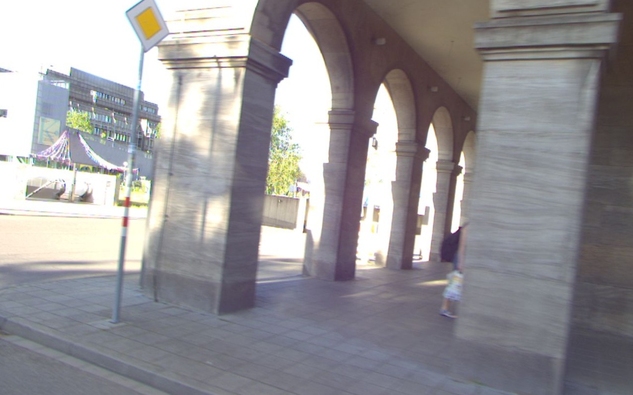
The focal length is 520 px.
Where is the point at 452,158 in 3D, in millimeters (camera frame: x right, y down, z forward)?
(4142, -1147, 15853)

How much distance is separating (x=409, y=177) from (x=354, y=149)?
3398mm

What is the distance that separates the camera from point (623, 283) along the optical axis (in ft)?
22.8

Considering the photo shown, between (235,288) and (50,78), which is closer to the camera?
(235,288)

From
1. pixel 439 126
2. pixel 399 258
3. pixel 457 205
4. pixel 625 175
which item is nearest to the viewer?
pixel 625 175

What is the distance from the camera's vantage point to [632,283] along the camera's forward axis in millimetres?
6930

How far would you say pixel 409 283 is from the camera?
1021 cm

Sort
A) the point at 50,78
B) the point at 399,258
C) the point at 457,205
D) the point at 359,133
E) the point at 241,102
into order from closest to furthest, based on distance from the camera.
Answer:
1. the point at 241,102
2. the point at 359,133
3. the point at 399,258
4. the point at 457,205
5. the point at 50,78

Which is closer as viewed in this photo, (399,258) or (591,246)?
(591,246)

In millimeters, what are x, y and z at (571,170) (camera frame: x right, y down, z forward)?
(2106, -215, 4263)

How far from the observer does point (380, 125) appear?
10.4m

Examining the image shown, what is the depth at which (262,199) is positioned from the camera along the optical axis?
6471 millimetres

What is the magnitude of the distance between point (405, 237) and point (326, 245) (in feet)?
11.9

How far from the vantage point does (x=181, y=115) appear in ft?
20.9

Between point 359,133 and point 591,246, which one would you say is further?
point 359,133

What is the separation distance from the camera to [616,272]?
7.01 meters

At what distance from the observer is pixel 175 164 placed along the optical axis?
6389mm

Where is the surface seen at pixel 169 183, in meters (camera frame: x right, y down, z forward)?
(-1.79, -0.16, 6.38)

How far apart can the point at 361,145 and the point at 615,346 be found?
535cm

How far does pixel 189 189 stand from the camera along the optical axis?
626 cm

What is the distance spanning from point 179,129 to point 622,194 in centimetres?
593

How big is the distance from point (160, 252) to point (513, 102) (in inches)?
171

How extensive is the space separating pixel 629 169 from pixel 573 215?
11.7 feet
